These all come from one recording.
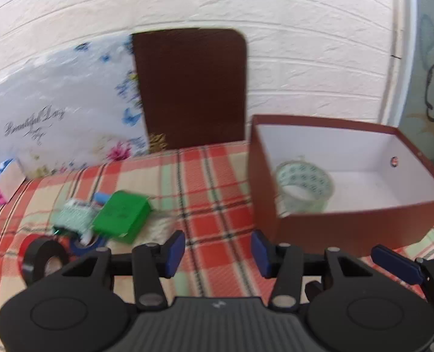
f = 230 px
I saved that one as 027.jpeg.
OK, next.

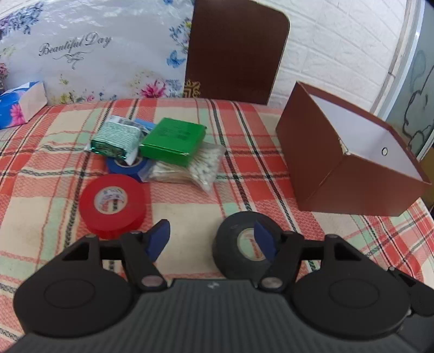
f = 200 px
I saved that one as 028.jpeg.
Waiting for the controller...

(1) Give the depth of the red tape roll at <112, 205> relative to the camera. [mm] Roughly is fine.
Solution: The scene depth at the red tape roll at <112, 205> is 205 mm.
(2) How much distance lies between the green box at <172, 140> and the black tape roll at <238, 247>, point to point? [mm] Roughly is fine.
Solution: The green box at <172, 140> and the black tape roll at <238, 247> sit about 139 mm from each other.
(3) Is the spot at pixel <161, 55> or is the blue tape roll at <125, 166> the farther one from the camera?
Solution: Between the spot at pixel <161, 55> and the blue tape roll at <125, 166>, the greater distance from the camera belongs to the spot at pixel <161, 55>.
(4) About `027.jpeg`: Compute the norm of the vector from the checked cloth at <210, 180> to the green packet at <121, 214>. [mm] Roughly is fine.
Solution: The 3D distance between the checked cloth at <210, 180> and the green packet at <121, 214> comes to 165 mm.
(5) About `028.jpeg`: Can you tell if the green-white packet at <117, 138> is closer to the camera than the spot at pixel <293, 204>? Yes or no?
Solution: yes
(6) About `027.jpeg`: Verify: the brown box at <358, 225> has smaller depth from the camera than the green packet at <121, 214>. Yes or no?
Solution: yes
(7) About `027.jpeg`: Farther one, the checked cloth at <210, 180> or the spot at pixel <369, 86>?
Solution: Between the checked cloth at <210, 180> and the spot at pixel <369, 86>, the more distant from the lens is the spot at pixel <369, 86>.
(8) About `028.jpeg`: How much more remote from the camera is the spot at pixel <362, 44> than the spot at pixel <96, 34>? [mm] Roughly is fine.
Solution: Subtracting the depth of the spot at pixel <96, 34> from that of the spot at pixel <362, 44> gives 113 mm.
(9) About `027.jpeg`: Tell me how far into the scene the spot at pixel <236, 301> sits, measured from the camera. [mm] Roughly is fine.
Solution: Looking through the camera, the spot at pixel <236, 301> is about 59 mm away.
